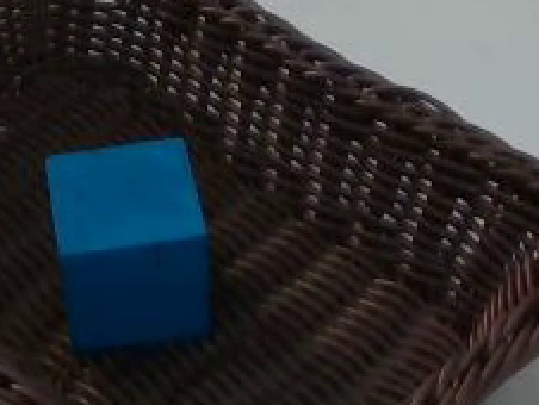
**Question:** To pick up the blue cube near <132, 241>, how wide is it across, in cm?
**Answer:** 4.9 cm

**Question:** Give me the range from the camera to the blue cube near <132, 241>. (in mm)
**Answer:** 474 mm

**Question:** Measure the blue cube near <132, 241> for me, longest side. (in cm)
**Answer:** 6.9 cm

